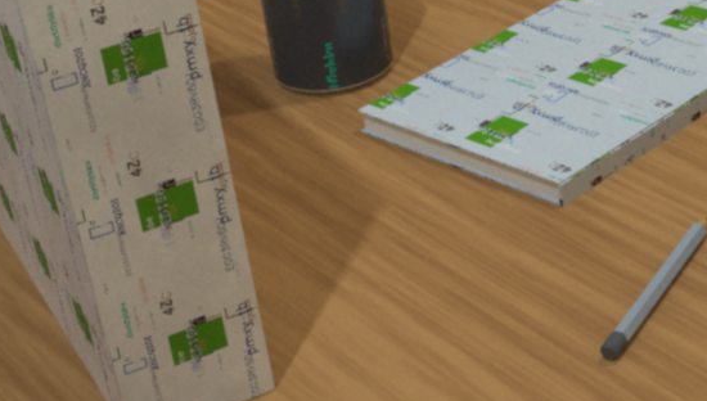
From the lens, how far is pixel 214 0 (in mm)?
1055

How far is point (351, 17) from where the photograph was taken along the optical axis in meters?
0.89

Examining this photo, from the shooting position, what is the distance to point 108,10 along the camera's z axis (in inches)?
23.34

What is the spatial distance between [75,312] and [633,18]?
0.37 metres

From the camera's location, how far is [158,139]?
0.62 m

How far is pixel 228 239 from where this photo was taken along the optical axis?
0.65 m

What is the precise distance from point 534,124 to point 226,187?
0.764 feet

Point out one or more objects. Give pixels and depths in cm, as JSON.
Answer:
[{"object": "book", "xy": [585, 85], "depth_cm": 85.6}, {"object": "pencil", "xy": [653, 292], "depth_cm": 69.7}]

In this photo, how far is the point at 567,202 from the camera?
78.1 cm

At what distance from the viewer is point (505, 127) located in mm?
829

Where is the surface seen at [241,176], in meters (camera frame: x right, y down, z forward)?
(-0.056, -0.012, 0.850)

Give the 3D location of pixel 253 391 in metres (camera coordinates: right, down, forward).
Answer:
(-0.040, 0.076, 0.684)

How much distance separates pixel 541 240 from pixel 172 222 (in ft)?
0.63

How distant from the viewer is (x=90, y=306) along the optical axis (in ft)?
2.15
